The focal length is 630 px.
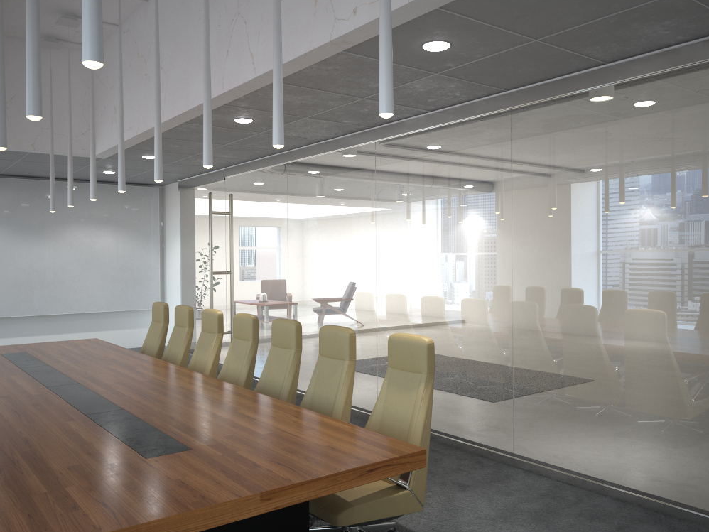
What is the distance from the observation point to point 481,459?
240 inches

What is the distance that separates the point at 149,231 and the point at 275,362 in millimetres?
7841

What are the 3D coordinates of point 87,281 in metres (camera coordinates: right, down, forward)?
(-5.08, 0.30, 11.95)

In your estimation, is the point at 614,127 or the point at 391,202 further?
the point at 391,202

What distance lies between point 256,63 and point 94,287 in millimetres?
8203

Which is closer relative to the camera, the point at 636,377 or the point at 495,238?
the point at 636,377

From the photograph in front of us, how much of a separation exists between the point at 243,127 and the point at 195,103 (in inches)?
43.9

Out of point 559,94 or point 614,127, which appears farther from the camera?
point 559,94

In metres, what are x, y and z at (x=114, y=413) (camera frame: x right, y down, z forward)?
(-1.66, 1.02, 4.36)

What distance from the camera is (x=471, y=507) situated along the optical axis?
4939 millimetres

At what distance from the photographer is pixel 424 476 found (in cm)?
423

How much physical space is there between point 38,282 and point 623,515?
10369mm

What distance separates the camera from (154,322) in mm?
8383

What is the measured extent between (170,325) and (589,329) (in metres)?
9.42

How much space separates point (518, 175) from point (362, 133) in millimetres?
2401

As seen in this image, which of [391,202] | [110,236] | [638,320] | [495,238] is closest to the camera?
[638,320]

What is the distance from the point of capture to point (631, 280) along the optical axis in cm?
496

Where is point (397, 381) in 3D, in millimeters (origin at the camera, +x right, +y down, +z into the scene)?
(312, 840, 4573)

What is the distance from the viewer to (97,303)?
12.1m

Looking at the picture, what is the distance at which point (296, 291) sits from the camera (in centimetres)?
889

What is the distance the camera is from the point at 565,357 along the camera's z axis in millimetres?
5451

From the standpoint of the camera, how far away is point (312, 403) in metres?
5.18

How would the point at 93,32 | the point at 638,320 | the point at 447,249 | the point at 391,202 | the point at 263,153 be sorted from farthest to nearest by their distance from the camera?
the point at 263,153, the point at 391,202, the point at 447,249, the point at 638,320, the point at 93,32
